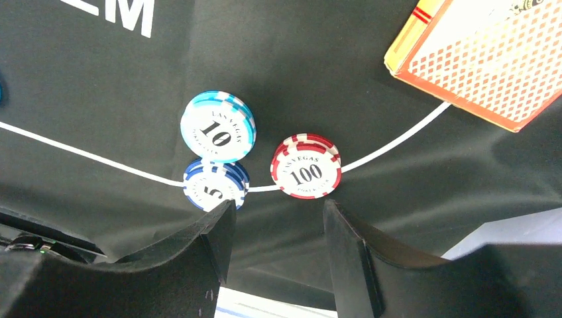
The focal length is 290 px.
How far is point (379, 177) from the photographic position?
177mm

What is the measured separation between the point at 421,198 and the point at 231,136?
12.3cm

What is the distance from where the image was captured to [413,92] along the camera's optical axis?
0.467 feet

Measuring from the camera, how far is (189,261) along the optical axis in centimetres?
8.7

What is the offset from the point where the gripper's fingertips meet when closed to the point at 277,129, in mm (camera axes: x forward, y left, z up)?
(14, 0, 37)

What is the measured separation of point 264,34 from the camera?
0.132 metres

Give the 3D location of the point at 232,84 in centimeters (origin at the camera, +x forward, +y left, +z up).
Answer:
(14.9, 2.6, 4.0)

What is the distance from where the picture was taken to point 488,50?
4.21 inches

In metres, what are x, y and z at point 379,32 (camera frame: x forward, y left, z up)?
(0.127, -0.043, 0.058)

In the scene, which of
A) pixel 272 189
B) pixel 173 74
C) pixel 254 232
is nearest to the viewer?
pixel 173 74

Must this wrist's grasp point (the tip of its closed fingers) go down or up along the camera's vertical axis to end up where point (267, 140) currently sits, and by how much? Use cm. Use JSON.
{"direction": "up", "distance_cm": 3.2}

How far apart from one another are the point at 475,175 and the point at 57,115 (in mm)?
246

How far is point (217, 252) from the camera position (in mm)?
122

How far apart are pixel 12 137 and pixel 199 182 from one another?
12.7cm

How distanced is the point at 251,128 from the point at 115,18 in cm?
8.2

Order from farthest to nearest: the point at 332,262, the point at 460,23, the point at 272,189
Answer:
1. the point at 272,189
2. the point at 332,262
3. the point at 460,23

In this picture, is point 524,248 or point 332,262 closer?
point 524,248

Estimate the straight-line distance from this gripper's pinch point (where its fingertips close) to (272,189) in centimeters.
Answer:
4.3

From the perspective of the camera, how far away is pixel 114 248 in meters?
0.255

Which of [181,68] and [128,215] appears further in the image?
[128,215]

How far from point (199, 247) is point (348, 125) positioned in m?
0.101

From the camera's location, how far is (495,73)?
0.367ft

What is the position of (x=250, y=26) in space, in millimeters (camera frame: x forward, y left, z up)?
(131, 14, 62)

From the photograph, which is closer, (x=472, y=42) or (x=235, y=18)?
(x=472, y=42)

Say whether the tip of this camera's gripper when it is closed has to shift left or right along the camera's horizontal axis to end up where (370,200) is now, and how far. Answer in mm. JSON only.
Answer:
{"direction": "right", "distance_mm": 60}

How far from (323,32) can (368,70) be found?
0.028 meters

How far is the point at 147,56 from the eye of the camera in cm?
14.4
